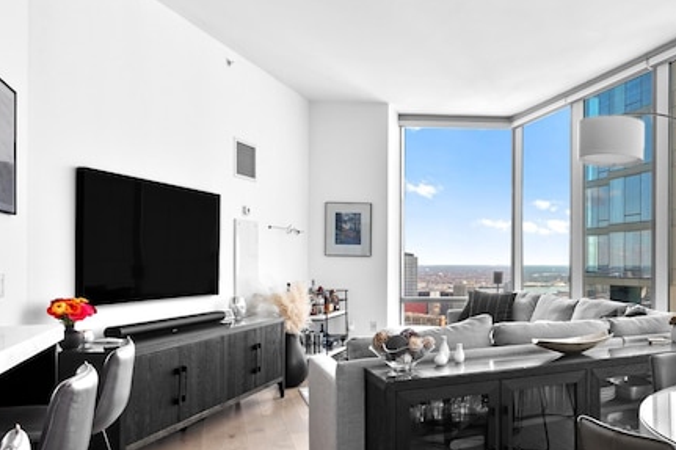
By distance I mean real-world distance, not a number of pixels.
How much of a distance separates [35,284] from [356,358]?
1.90 metres

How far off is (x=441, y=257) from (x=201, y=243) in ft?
11.6

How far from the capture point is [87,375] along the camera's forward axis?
1570 millimetres

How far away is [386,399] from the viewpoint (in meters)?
2.51

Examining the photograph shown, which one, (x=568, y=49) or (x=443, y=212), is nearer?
(x=568, y=49)

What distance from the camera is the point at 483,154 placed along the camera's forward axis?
767 centimetres

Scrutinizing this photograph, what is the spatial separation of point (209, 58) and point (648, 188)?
408 centimetres

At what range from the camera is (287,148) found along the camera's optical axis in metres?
6.71

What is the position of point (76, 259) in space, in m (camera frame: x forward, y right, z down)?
(3.80, -1.61, 0.22)

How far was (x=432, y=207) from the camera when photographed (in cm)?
762

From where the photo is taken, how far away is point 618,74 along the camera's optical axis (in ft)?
18.1

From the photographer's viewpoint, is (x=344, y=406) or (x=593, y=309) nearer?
(x=344, y=406)

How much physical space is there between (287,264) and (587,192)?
3387mm

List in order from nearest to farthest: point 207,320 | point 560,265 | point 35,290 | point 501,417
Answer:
point 501,417
point 35,290
point 207,320
point 560,265

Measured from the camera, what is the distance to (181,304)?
4.81 meters

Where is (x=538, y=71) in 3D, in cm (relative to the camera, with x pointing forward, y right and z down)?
(579, 202, -154)

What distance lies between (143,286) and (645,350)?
337cm

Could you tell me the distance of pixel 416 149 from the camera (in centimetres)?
768

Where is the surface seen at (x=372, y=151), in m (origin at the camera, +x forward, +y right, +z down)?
(7.17, 0.43, -0.89)

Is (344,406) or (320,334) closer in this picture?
(344,406)

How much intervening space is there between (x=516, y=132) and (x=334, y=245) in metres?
2.80

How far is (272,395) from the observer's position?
534 cm

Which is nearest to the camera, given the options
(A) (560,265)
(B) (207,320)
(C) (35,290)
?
(C) (35,290)
